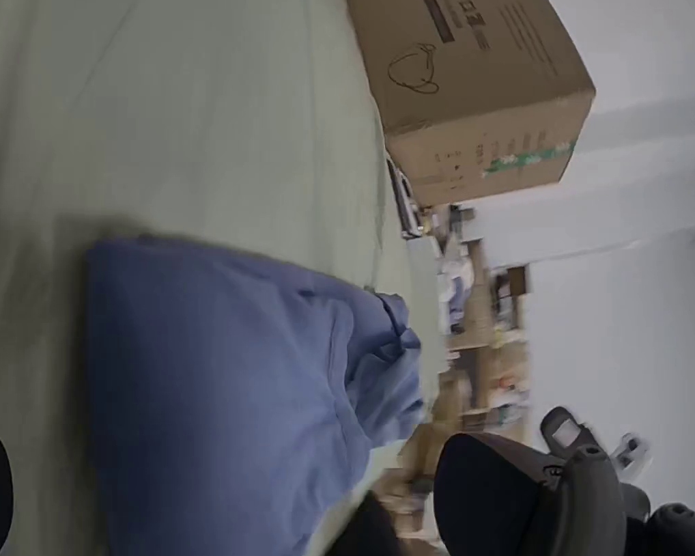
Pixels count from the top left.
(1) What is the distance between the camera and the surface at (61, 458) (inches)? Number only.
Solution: 3.7
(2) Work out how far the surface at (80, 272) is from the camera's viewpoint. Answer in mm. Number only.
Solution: 112
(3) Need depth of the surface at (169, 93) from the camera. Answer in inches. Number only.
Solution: 6.6
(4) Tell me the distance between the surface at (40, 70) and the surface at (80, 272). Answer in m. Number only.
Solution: 0.080
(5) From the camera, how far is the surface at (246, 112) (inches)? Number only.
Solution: 9.6
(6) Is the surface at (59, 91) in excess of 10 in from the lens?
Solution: No
